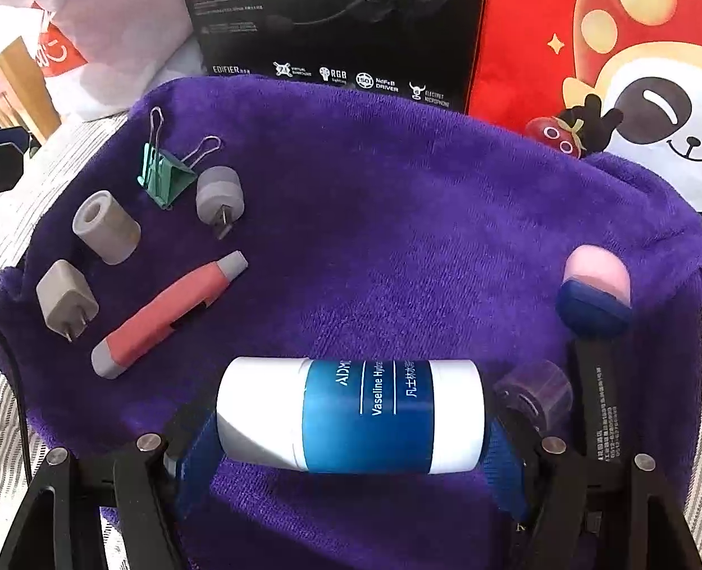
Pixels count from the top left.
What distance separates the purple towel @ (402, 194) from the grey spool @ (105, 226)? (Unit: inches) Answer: 5.9 in.
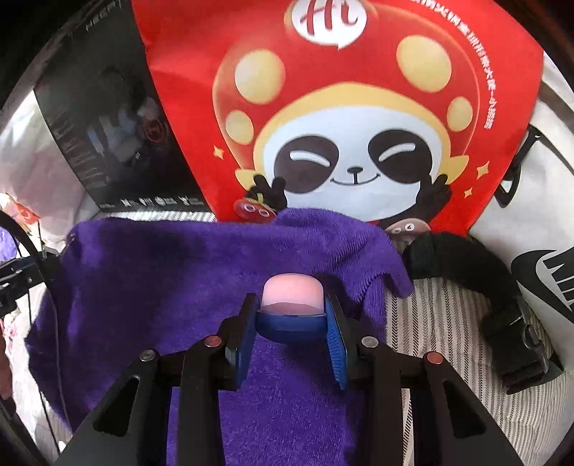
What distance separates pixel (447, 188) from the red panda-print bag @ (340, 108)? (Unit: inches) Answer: 3.5 in.
